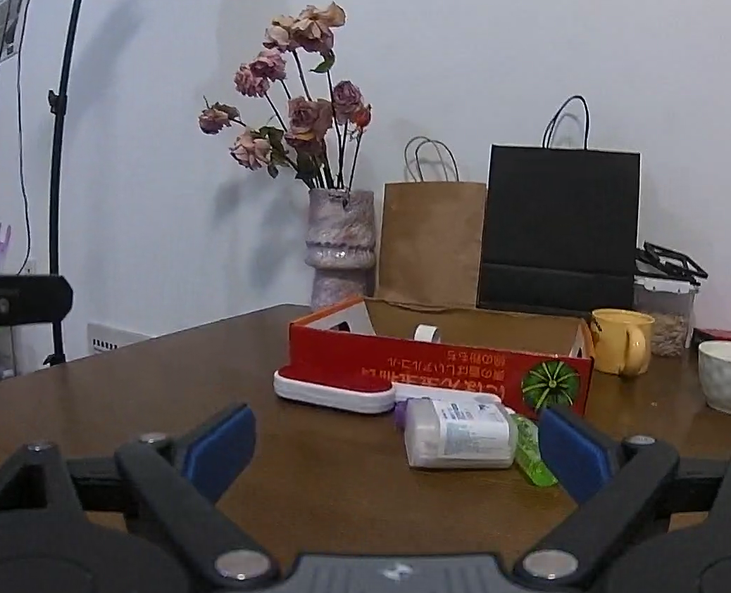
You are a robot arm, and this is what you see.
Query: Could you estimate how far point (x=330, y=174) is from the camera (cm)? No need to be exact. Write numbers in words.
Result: ninety-eight centimetres
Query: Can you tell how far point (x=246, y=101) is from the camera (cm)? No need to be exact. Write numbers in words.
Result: one hundred fourteen centimetres
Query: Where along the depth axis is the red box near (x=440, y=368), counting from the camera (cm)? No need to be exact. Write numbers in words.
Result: fifty-three centimetres
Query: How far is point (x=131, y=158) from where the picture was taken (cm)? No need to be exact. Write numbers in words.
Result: one hundred thirty-three centimetres
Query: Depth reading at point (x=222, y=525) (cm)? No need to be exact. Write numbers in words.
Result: seven centimetres
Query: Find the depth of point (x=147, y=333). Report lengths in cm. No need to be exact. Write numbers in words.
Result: one hundred thirty-eight centimetres
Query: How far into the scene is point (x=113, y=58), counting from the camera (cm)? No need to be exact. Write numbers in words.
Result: one hundred thirty-three centimetres
